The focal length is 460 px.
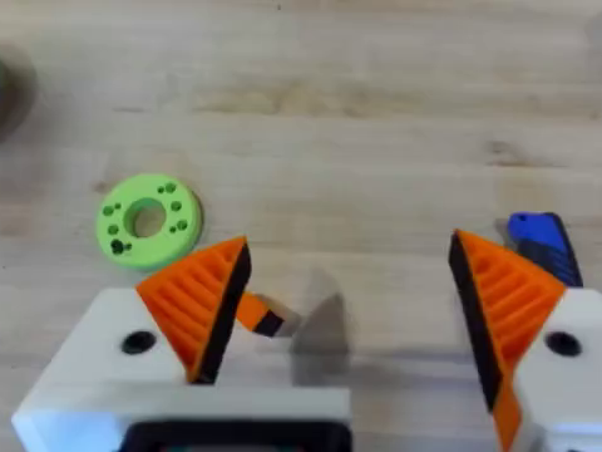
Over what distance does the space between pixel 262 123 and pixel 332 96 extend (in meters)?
0.076

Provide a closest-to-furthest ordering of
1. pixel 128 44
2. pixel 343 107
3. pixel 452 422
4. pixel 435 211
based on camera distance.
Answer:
pixel 452 422
pixel 435 211
pixel 343 107
pixel 128 44

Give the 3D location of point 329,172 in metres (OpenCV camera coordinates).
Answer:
(0.027, -0.051, 0.434)

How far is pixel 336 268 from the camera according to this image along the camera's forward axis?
407 millimetres

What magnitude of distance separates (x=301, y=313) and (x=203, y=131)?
203 mm

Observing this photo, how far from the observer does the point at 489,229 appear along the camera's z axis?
0.404 metres

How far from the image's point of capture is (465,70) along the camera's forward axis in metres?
0.454

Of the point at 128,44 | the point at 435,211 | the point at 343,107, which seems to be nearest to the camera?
the point at 435,211

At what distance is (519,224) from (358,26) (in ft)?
0.873

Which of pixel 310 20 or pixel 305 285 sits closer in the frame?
pixel 305 285

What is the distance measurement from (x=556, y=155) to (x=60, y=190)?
472 mm

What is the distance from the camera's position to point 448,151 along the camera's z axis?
0.430 m

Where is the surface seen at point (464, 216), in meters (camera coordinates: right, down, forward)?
(0.150, -0.009, 0.410)

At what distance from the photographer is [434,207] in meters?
0.415

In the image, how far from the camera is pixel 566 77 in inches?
17.39

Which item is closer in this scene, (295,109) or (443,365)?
(443,365)

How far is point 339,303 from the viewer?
0.397m

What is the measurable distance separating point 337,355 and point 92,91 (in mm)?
361

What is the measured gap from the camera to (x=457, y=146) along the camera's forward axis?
430 mm

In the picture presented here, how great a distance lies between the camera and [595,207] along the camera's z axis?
400 millimetres

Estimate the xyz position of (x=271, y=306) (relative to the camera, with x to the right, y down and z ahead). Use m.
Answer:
(-0.025, 0.070, 0.402)

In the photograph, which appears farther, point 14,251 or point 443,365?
point 14,251

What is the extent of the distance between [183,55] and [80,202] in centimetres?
18.2
